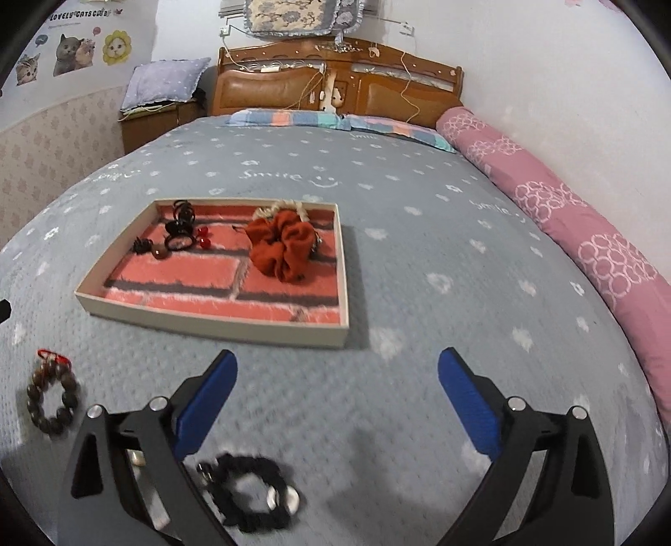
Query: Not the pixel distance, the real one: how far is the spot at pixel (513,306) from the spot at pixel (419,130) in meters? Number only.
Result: 1.327
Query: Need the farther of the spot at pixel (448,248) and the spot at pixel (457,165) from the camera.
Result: spot at pixel (457,165)
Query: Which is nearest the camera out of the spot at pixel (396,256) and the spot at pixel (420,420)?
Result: spot at pixel (420,420)
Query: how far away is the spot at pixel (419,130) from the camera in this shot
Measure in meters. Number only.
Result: 1.278
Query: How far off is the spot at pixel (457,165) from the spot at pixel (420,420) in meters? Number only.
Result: 1.111
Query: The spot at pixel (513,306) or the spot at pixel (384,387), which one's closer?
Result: spot at pixel (384,387)
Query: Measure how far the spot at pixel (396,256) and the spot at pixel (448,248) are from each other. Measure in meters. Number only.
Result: 0.110
